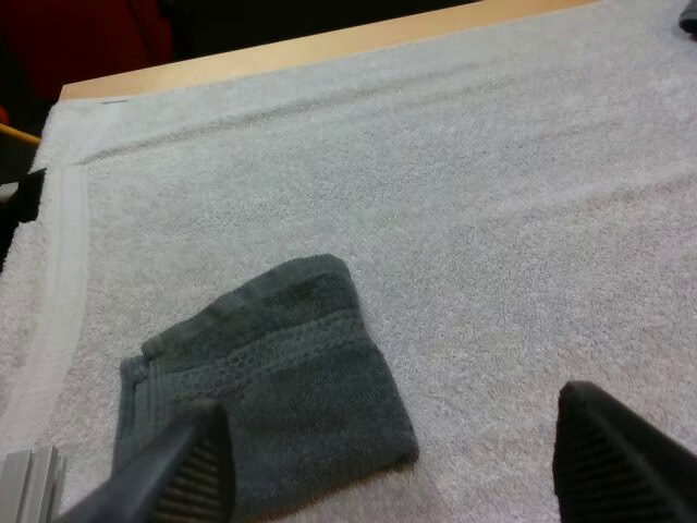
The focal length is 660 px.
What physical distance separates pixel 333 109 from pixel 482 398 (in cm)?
25.6

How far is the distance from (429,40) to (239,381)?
33.4cm

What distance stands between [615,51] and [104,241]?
0.38 meters

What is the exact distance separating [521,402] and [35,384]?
0.799ft

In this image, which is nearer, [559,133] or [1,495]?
[1,495]

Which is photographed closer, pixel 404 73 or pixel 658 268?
pixel 658 268

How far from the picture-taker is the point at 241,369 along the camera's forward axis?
1.041 ft

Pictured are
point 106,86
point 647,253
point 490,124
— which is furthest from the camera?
point 106,86

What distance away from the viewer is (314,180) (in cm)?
42.5

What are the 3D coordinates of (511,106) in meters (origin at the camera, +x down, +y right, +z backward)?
(-0.113, 0.101, -0.451)

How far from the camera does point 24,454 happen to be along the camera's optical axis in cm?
31.1

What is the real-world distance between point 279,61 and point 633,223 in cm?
32.7

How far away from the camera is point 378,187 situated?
1.347 ft

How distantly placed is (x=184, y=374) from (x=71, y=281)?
0.426 feet

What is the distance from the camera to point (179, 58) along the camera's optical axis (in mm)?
1152

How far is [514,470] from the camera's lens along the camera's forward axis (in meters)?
0.28

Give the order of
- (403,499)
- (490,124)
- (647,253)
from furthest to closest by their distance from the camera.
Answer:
(490,124)
(647,253)
(403,499)

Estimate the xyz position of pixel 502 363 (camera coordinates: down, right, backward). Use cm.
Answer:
(4.3, 6.6, -31.5)

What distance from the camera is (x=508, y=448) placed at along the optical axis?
0.938ft

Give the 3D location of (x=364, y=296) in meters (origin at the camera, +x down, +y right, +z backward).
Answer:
(0.013, 0.001, -0.353)

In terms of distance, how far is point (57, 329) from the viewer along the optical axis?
0.37 m

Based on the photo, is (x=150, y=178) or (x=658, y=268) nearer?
(x=658, y=268)

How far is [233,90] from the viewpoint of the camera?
1.708ft
